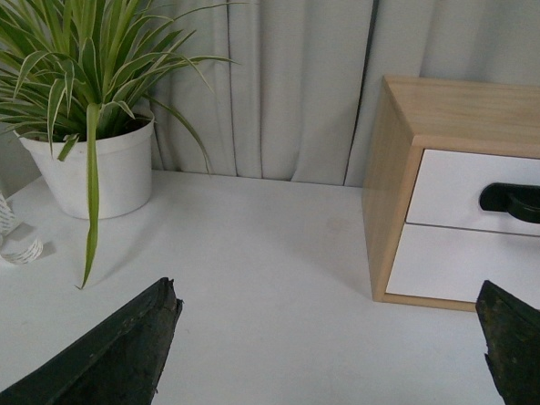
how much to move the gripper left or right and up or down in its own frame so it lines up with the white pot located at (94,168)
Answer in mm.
Shift 233 millimeters to the left and 83 millimeters down.

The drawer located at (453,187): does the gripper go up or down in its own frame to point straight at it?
For pointing at the drawer located at (453,187), the required vertical shift in the gripper's frame is down.

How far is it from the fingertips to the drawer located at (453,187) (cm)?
Around 28.6 centimeters, I'd say.

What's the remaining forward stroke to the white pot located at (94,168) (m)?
0.316 meters or so.

